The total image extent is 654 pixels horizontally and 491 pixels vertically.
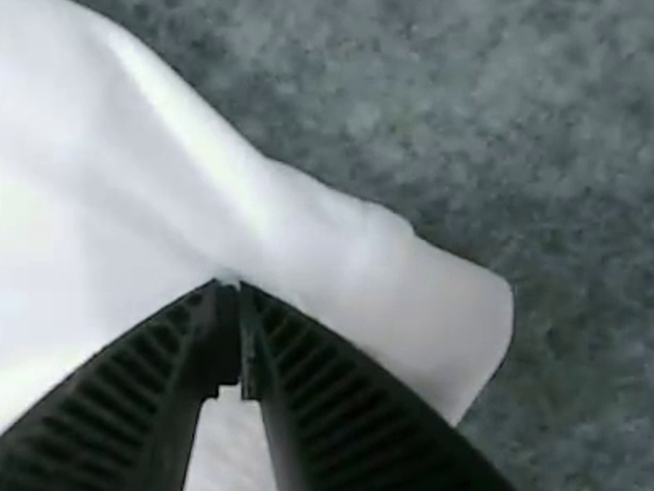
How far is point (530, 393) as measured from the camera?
12.6 cm

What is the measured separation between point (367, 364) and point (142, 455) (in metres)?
0.033

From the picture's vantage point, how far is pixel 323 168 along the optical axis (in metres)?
0.106

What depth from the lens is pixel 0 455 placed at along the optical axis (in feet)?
0.290

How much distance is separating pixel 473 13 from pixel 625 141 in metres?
0.028

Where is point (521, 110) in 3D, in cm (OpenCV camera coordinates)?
(2.6, -1.8, 10.2)

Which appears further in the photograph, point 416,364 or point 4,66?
point 416,364

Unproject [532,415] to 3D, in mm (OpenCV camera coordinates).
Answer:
(34, 28, 129)

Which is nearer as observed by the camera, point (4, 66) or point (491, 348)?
point (4, 66)

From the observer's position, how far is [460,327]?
116 mm

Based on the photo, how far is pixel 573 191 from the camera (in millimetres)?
108

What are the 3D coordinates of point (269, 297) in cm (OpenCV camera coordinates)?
(-0.9, 0.8, 11.4)

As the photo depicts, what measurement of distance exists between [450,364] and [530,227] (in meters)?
0.025

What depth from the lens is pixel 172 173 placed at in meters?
0.103

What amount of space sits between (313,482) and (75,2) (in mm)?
68

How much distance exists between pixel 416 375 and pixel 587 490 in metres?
0.043

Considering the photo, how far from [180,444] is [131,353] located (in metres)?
0.015

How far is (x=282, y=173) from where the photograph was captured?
105 mm

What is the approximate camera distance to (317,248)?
4.29 inches

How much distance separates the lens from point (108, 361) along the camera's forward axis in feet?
0.341
